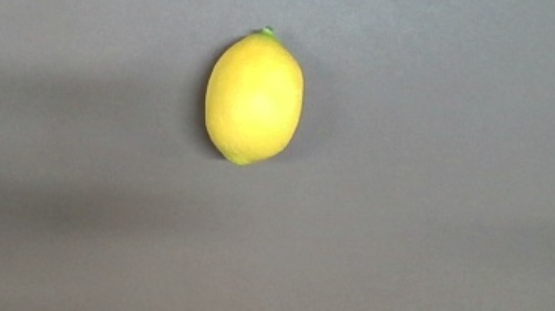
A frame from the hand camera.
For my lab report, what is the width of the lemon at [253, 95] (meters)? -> 0.073 m
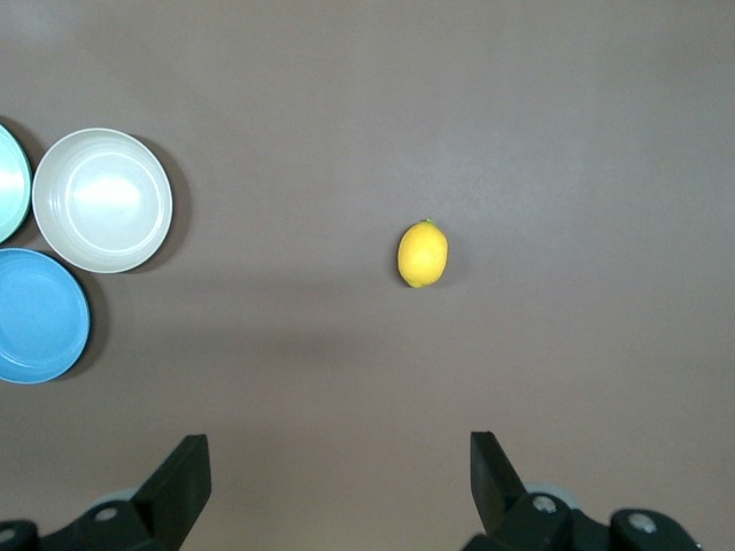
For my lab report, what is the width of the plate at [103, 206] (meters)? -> 0.191 m
